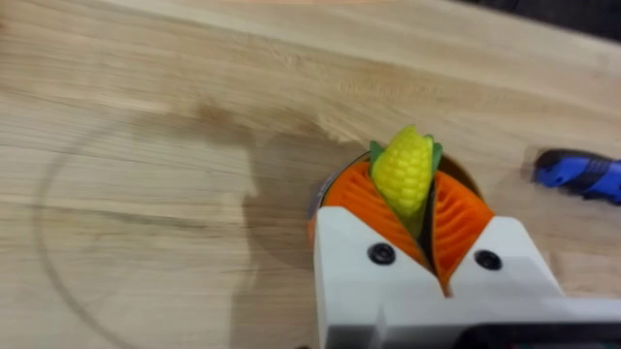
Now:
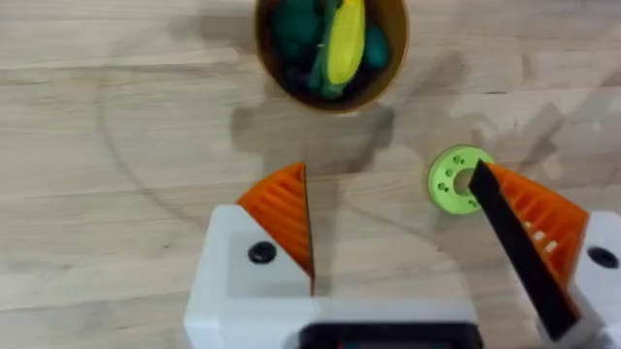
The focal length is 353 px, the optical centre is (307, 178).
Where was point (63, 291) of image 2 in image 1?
out of view
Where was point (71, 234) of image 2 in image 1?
out of view
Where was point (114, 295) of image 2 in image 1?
out of view
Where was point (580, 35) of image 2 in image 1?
[608, 231]
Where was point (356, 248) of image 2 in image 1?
out of view
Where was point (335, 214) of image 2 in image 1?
out of view
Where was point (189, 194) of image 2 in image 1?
out of view
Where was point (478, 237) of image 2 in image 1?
out of view
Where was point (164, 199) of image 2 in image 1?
out of view
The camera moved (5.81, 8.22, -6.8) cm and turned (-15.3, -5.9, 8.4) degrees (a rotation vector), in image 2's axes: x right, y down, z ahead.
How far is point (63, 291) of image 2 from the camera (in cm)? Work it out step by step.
Match in image 1: out of view, so can't triangulate
Depth ≈ 42.4 cm
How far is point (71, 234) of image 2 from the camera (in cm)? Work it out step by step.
Match in image 1: out of view, so can't triangulate
Depth ≈ 41.2 cm
